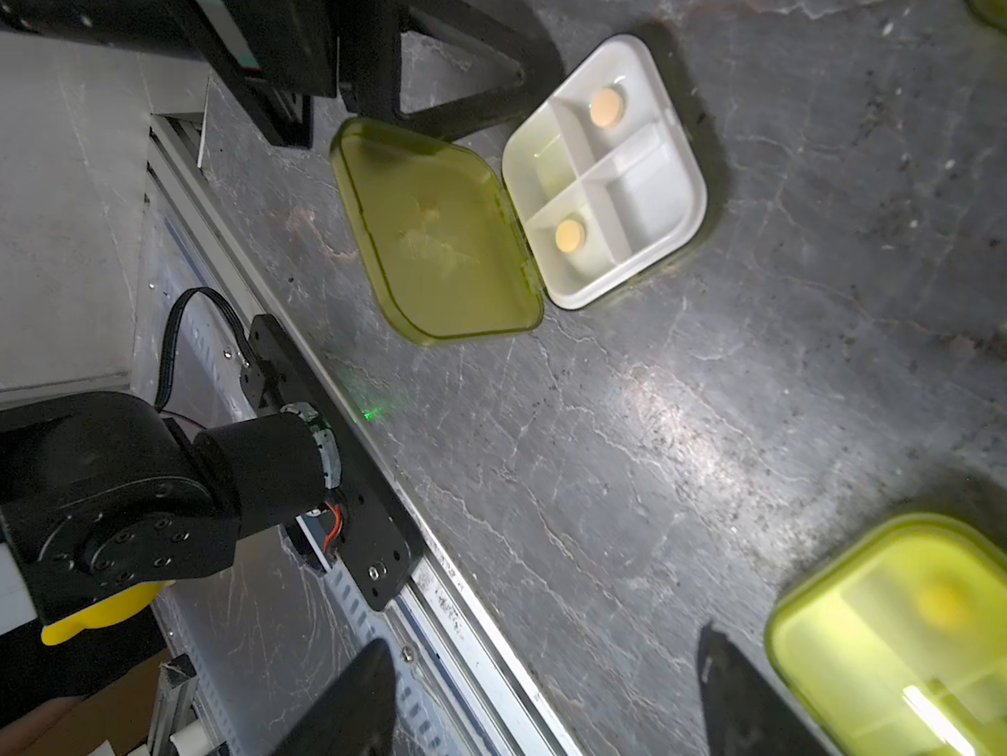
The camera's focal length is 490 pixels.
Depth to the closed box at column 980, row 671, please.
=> 12.7 centimeters
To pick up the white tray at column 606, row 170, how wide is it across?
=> 6.4 centimeters
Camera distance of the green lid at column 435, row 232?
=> 17.1 centimeters
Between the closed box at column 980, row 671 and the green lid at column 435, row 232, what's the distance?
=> 19.8 centimeters
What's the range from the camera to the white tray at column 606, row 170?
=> 16.6 centimeters
